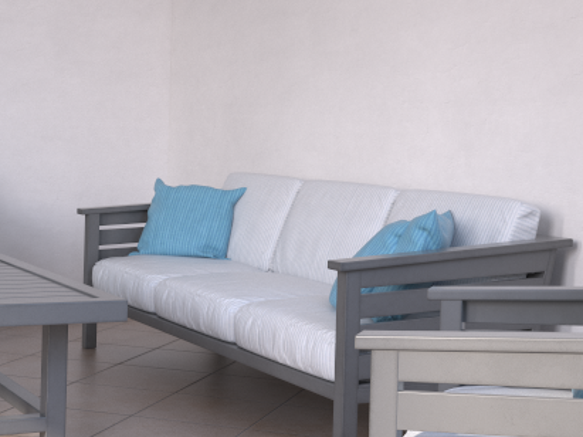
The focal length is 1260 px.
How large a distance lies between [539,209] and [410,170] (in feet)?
2.36

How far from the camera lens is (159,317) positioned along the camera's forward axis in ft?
15.4

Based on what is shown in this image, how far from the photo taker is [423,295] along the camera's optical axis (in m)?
3.62

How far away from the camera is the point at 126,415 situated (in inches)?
164

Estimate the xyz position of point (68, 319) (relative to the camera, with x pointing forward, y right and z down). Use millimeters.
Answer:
(3374, -600, 273)

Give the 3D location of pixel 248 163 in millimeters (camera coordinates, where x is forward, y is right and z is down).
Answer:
(5780, -197, -252)

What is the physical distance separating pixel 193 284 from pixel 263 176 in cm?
92

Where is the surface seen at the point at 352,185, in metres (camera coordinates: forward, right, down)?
(4.65, 0.22, -0.12)

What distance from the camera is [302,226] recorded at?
4.78 meters

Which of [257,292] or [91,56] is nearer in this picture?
[257,292]

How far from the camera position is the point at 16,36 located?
615 centimetres

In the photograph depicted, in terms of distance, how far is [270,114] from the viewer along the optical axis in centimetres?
559

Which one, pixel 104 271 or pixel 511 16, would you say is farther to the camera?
pixel 104 271

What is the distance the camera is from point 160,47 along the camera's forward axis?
6.53 meters

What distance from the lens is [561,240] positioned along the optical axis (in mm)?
3825

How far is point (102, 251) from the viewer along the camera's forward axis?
17.6 feet

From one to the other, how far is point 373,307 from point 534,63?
1.04 m

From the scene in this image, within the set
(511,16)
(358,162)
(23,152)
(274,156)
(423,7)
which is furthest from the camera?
(23,152)

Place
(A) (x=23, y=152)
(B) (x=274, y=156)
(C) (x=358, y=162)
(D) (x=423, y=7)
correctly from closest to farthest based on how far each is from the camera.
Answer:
(D) (x=423, y=7) → (C) (x=358, y=162) → (B) (x=274, y=156) → (A) (x=23, y=152)

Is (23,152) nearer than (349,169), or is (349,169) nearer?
(349,169)

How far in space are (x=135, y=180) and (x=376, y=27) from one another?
2.10m

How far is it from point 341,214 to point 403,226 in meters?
0.86

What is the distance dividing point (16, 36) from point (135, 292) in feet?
6.35
